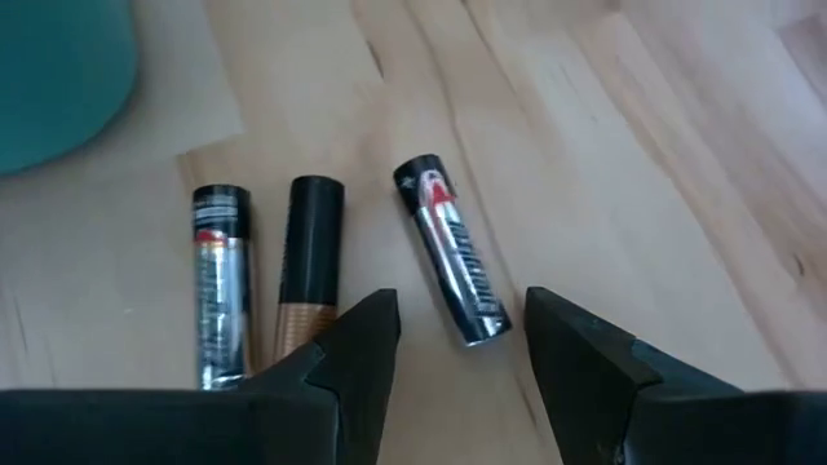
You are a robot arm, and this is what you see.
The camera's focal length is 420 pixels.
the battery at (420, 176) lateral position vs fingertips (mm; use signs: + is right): -10
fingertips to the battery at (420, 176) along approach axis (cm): 1.0
